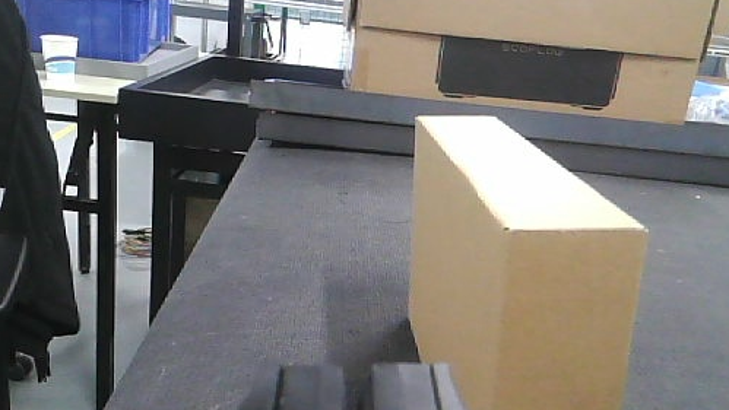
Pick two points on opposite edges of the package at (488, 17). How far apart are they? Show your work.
True span ≈ 47.9 cm
Edges: (345, 2), (705, 40)
Span in the image = √((705 − 345)² + (40 − 2)²) = 362 px
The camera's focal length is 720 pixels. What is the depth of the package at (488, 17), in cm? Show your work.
Distance = focal length × true span ÷ span in the image = 720 × 47.9 ÷ 362 = 95.3 cm
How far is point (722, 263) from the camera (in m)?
0.699
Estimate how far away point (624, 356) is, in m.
0.284
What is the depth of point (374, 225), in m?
0.711
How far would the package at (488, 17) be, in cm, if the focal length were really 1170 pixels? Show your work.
Distance = focal length × true span ÷ span in the image = 1170 × 47.9 ÷ 362 = 154.8 cm
